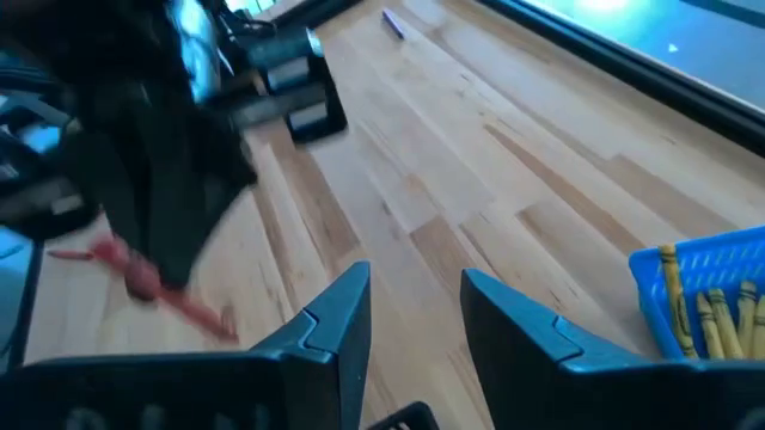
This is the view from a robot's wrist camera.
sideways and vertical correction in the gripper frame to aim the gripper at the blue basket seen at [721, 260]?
To center the blue basket seen at [721, 260] on the tool axis, the gripper moves 0.201 m right and 0.058 m down.

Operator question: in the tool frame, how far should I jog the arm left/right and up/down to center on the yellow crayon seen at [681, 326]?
To center the yellow crayon seen at [681, 326] on the tool axis, the gripper moves 0.169 m right and 0.092 m down.

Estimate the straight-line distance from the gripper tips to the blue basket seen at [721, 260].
The fingertips are 0.244 m from the blue basket seen at [721, 260].

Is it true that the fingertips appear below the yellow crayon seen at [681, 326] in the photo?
No.

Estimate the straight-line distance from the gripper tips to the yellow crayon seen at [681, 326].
The fingertips are 0.218 m from the yellow crayon seen at [681, 326].

